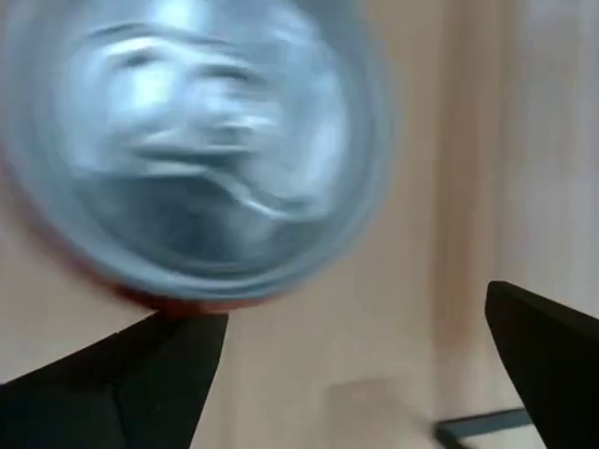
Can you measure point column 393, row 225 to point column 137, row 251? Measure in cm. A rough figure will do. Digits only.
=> 12
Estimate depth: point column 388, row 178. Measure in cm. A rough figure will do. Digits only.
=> 21
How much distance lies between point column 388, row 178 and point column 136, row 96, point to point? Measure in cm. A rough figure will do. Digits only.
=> 12
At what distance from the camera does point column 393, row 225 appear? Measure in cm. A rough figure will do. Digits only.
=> 21
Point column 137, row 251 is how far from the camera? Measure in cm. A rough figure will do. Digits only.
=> 17
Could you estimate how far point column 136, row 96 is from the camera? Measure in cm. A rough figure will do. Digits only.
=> 17
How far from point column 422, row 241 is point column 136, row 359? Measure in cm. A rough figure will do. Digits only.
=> 18
